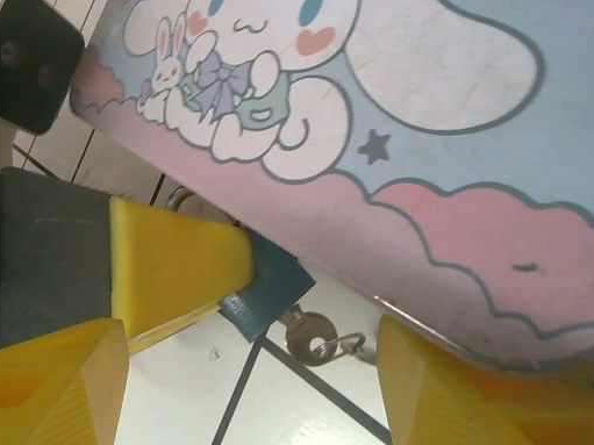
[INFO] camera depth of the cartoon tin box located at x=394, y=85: 75 mm
